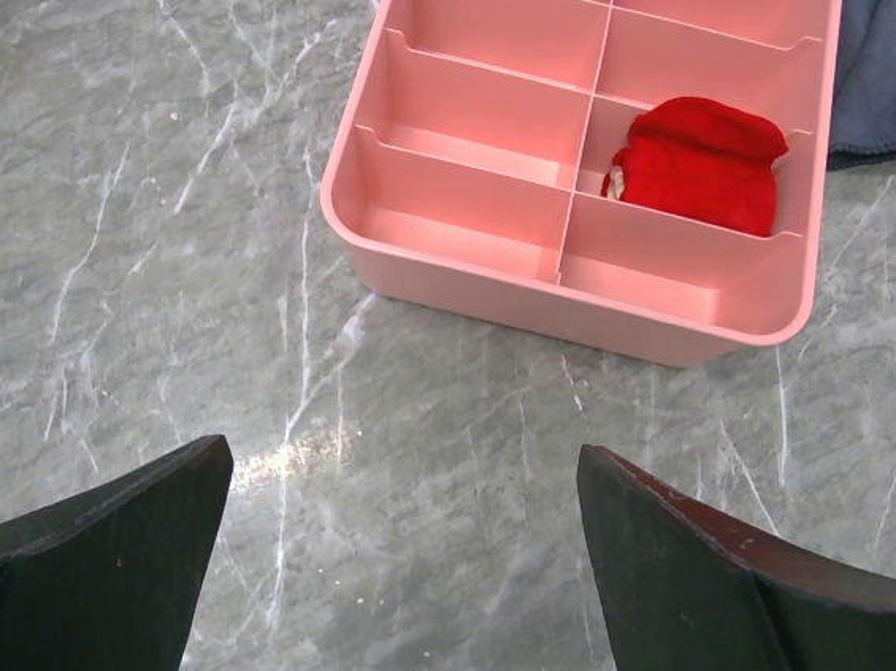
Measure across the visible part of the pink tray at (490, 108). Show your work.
Actual size: about 24.3 cm
Edges: (324, 181), (822, 181)
Size in pixels = 822 - 324 = 498 px
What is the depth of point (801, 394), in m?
0.366
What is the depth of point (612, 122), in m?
0.338
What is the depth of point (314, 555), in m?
0.331
